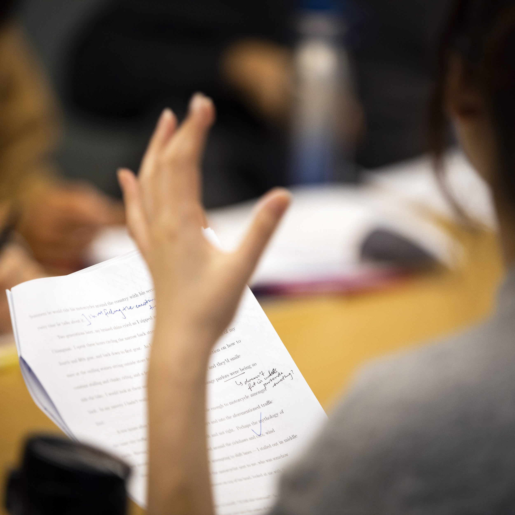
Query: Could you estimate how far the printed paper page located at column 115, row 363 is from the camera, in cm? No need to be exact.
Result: approximately 56 centimeters
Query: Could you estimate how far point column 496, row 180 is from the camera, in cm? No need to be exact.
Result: approximately 58 centimeters
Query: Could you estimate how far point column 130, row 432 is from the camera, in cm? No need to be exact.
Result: approximately 58 centimeters
